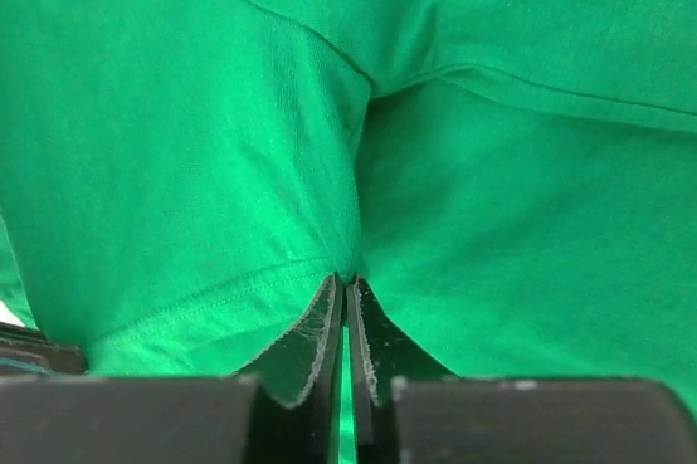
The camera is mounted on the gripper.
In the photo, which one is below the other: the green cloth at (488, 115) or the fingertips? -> the fingertips
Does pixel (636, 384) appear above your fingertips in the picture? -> no
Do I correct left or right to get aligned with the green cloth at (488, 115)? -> right
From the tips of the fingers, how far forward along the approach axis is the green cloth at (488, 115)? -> 4.5 centimetres
